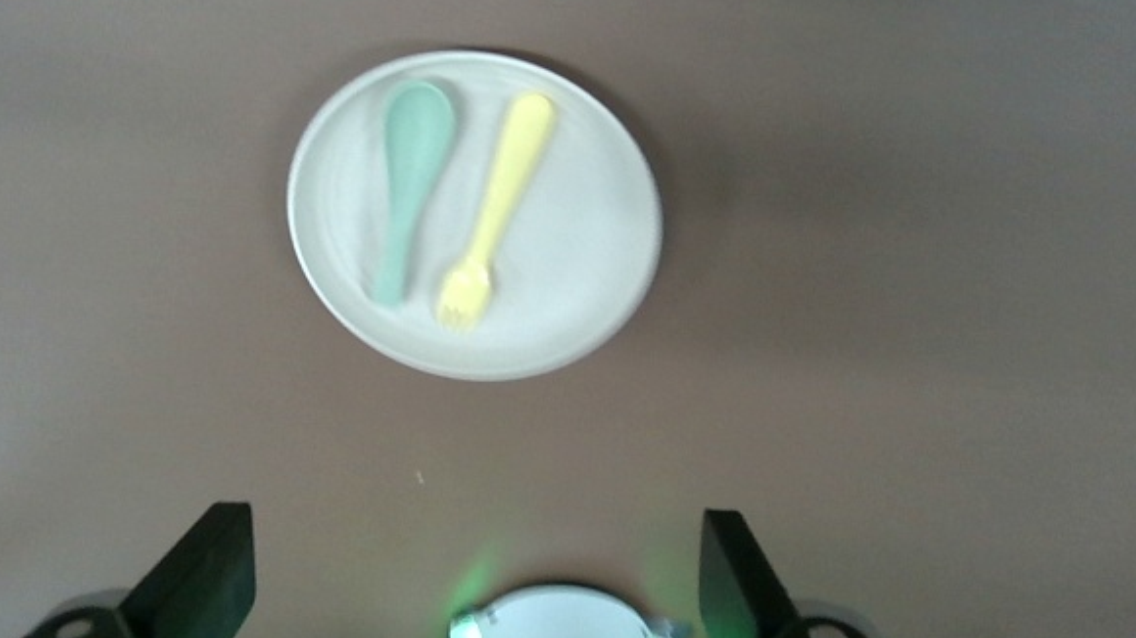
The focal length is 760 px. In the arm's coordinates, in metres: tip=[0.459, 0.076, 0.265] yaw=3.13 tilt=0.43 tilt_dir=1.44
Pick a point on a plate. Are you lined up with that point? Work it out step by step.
Plate: at (580, 226)
Spot straight below the gripper: (531, 131)
Offset right in the picture: about 0.027 m
Offset up in the picture: about -0.058 m
Picture right, in the arm's axes = (cos(yaw), sin(yaw)) = (cos(3.13), sin(3.13)) = (-1.000, 0.012)
Picture up, in the arm's axes = (-sin(yaw), cos(yaw)) = (-0.012, -1.000)
Move = offset right * picture right + offset up * picture up = 0.027 * (-1.000, 0.012) + (-0.058) * (-0.012, -1.000) = (-0.026, 0.058) m
New position = tip + move = (0.459, 0.076) + (-0.026, 0.058) = (0.433, 0.134) m
Length of the move = sqrt((-0.026)^2 + 0.058^2) = 0.064 m
Lined up (within 0.02 m)? 0.064 >= 0.02, so no
